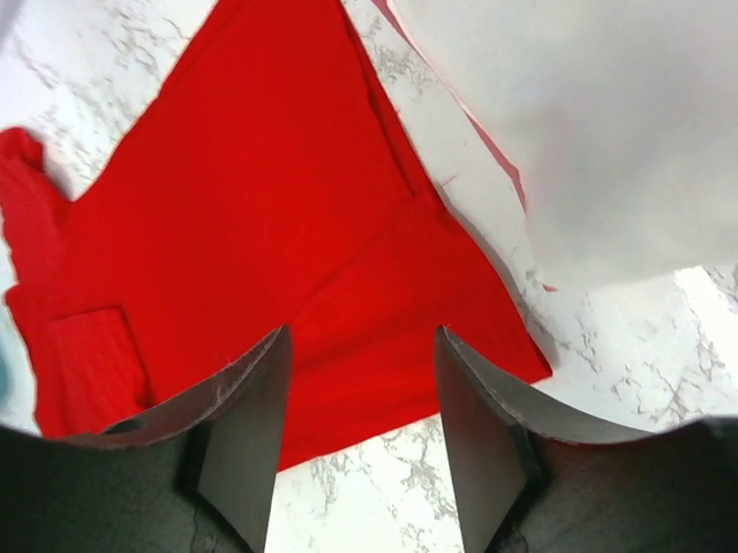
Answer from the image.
Estimate the camera's range to the spot at pixel (264, 509).
A) 0.035 metres
B) 0.061 metres
C) 0.020 metres
D) 0.109 metres
D
Range to the spot at pixel (250, 150)?
A) 0.548 metres
B) 0.351 metres
B
What is the distance between the camera and the spot at pixel (441, 523)?
A) 0.317 metres
B) 0.528 metres
A
The spot at pixel (105, 315) is how far from the camera?
A) 0.477 metres
B) 0.053 metres
C) 0.111 metres
D) 0.230 metres
A
I need to know which of the spot at pixel (153, 271) and the spot at pixel (370, 490) is farther from the camera.
A) the spot at pixel (153, 271)
B) the spot at pixel (370, 490)
A
Between the spot at pixel (264, 509) and the spot at pixel (605, 219), what's the distance?
A) 0.077 metres
B) 0.144 metres
C) 0.269 metres
B
depth from camera for the spot at pixel (605, 219)
A) 0.159 metres
B) 0.075 metres
C) 0.340 metres
D) 0.725 metres
A
